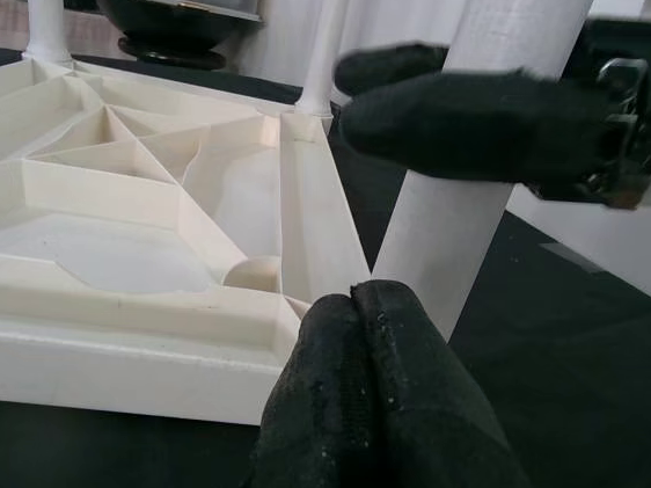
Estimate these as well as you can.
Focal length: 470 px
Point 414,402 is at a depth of 5.9 cm.
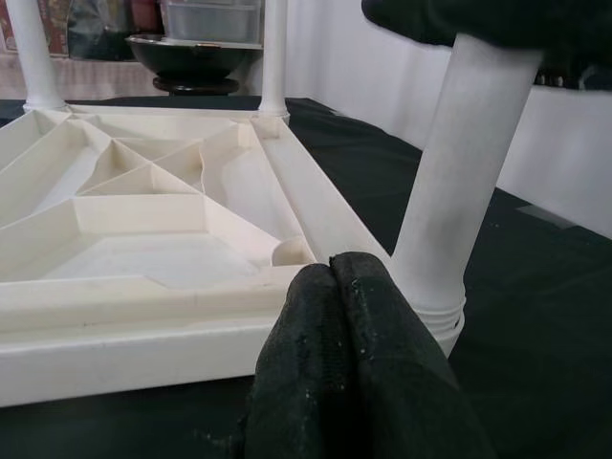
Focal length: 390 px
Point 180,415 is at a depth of 16.9 cm.
